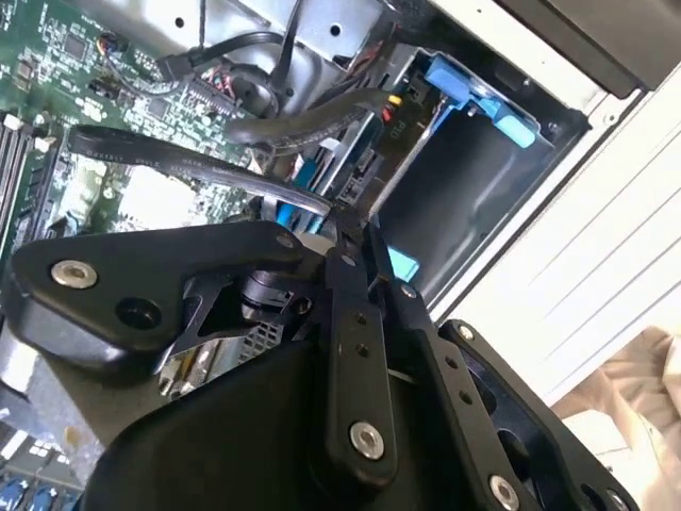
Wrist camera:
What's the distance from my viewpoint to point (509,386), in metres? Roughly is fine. ~0.10 m.
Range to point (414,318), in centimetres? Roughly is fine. ~11 cm.
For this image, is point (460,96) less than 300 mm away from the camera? Yes.
